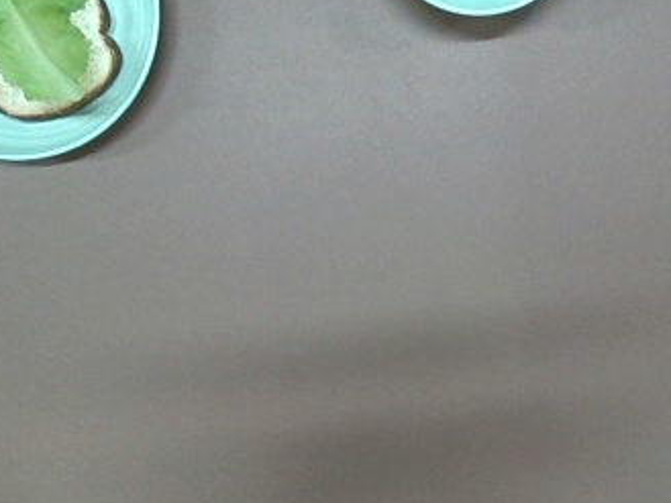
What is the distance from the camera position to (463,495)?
580 mm

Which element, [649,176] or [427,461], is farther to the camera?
[427,461]

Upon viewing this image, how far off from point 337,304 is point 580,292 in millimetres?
175

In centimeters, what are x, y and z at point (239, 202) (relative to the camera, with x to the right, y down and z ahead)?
(-6.6, -3.4, 57.0)

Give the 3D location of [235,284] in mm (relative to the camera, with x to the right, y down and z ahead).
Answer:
(-70, 24, 577)

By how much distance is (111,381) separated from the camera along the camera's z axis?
1.944 ft

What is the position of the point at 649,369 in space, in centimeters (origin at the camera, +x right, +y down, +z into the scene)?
(23.1, 8.7, 55.8)

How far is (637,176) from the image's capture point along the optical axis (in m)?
0.544

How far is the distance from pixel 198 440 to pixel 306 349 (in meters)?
0.107

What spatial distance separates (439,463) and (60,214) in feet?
1.074

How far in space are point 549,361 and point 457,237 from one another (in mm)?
114

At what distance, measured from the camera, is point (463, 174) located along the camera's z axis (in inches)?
21.84

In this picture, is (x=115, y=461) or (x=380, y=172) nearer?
(x=380, y=172)

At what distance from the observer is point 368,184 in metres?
0.561

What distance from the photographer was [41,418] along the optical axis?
0.600 meters

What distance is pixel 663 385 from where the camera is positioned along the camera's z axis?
0.558 metres

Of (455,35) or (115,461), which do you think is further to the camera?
(115,461)

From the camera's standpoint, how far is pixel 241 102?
56.3 cm

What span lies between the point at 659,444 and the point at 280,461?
0.928ft

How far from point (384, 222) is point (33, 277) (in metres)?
0.255

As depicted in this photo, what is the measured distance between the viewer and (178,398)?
0.590 metres
